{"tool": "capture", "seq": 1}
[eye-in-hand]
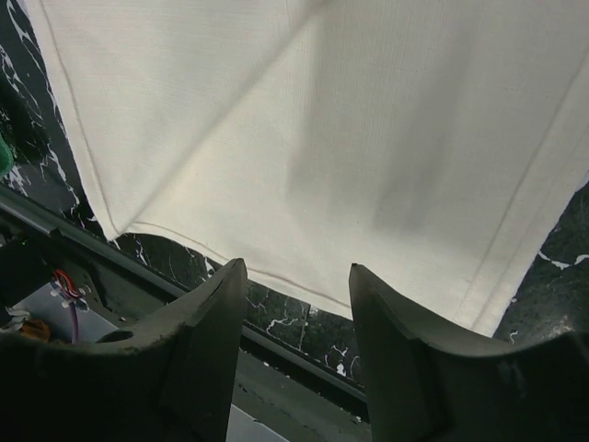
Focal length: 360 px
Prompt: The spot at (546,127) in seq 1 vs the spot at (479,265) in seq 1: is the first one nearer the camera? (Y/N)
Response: Y.

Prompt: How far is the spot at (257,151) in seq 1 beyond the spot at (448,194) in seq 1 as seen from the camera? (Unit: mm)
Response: 37

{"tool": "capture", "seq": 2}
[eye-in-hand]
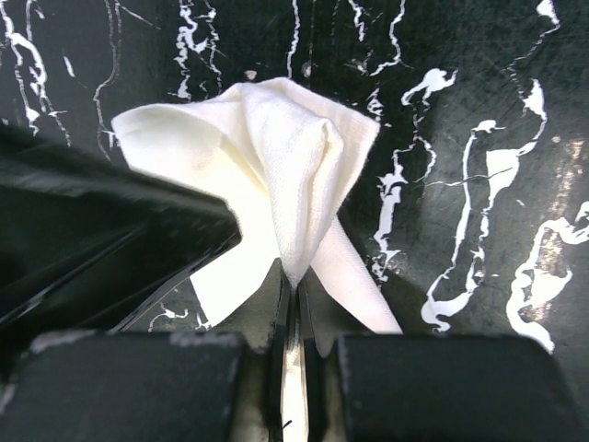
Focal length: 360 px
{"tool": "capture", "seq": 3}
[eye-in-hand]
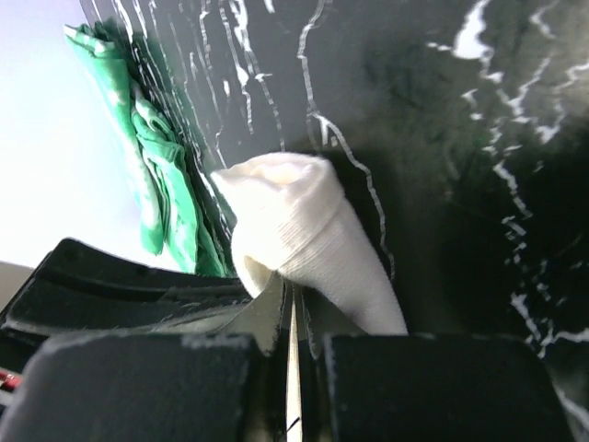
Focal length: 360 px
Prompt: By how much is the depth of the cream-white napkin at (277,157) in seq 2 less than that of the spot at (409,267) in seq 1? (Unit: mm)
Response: 44

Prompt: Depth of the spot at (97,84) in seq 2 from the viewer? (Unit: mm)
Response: 189

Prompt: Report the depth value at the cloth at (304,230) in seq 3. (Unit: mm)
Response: 105

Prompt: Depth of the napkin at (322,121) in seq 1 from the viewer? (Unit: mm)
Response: 153

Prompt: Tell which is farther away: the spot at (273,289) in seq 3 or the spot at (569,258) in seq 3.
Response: spot at (273,289) in seq 3

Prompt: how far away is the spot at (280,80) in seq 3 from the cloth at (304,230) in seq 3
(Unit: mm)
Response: 50

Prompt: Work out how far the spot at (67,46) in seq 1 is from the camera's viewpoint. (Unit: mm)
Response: 209

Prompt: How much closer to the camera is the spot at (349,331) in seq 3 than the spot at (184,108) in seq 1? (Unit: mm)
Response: 109

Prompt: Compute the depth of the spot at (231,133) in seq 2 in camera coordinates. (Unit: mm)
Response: 148

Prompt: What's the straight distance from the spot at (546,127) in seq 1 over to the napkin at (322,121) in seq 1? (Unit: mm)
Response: 80

